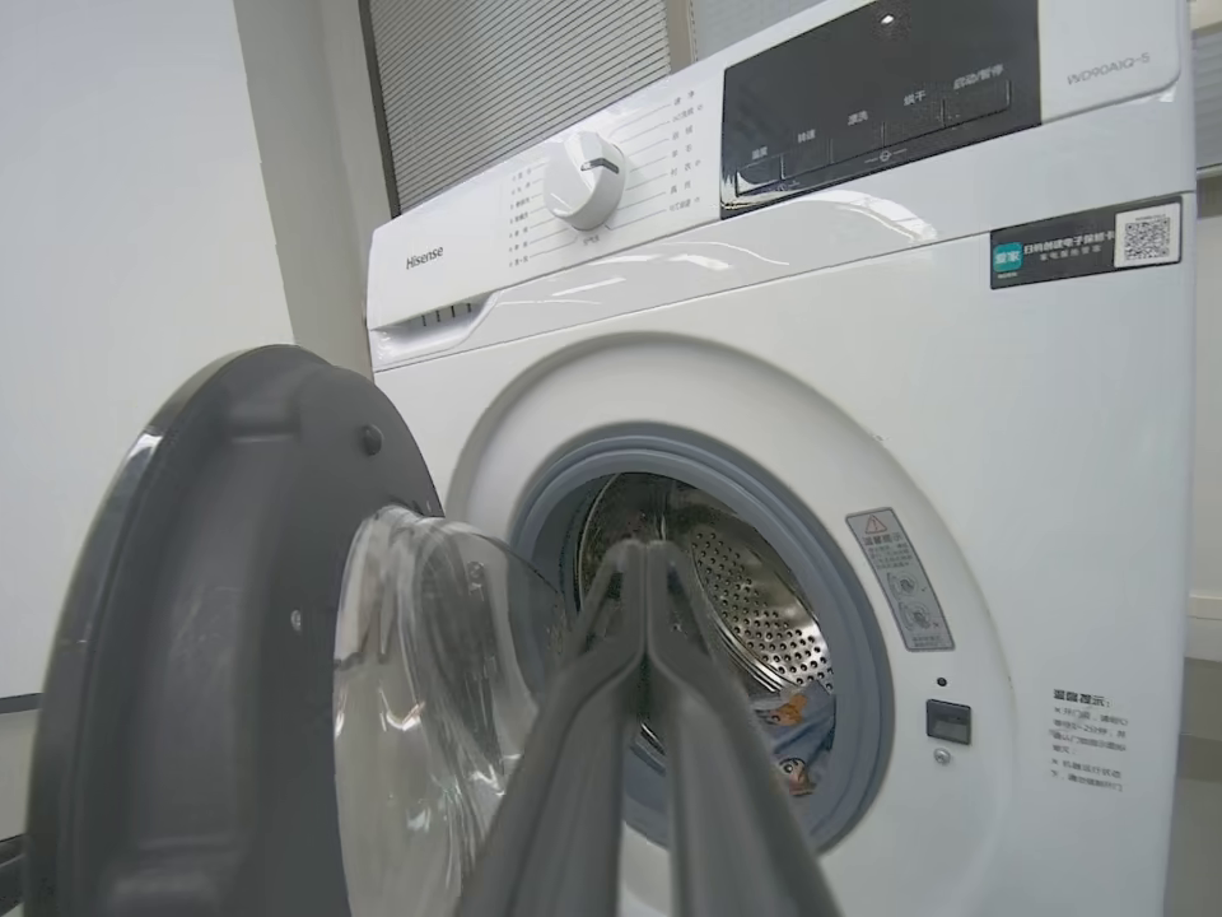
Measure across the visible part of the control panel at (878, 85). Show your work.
True span ≈ 14.9 cm
Opposite edges: (722, 132), (1038, 38)
Span in pixels = √((1038 − 722)² + (132 − 38)²) = 330 px
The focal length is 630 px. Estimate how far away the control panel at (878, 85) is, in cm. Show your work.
Depth = focal length × true span ÷ span in pixels = 630 × 14.9 ÷ 330 = 28.4 cm
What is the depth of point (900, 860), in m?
0.364
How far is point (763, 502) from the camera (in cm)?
37.6
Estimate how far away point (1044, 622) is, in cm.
28.3
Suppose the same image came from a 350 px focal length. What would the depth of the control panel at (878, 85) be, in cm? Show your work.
Depth = focal length × true span ÷ span in pixels = 350 × 14.9 ÷ 330 = 15.8 cm
